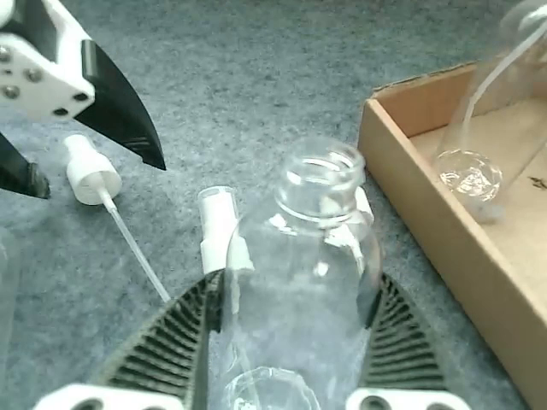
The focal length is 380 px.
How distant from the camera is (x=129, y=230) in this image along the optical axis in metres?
0.20

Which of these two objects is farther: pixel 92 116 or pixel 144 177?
pixel 144 177

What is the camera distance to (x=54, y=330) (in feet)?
0.56

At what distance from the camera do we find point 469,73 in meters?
0.21

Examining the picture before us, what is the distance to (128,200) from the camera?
20.9 centimetres

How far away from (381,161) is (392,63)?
10.9cm

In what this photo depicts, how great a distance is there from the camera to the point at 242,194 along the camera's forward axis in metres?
0.21

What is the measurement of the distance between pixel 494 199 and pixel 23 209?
0.815 ft

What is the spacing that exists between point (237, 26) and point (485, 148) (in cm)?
19.6

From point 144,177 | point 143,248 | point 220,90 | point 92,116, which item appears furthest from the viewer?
point 220,90

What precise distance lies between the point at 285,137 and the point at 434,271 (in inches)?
4.41

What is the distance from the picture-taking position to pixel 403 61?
0.884 feet

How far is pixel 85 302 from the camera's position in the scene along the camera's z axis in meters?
0.18

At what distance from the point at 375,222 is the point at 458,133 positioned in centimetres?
7.8

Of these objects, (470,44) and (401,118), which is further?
(470,44)

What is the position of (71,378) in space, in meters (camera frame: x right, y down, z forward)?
(-0.088, 0.072, 0.160)

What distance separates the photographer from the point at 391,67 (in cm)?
26.6

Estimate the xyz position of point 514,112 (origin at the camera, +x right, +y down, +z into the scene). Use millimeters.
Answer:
(141, -57, 237)

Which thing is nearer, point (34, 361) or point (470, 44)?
point (34, 361)

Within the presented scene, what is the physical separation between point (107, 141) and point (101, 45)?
96mm

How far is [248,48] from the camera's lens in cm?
28.0

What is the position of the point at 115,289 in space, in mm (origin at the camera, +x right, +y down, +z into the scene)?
(-79, 39, 182)

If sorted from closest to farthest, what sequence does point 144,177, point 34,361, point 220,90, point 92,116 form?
point 92,116, point 34,361, point 144,177, point 220,90
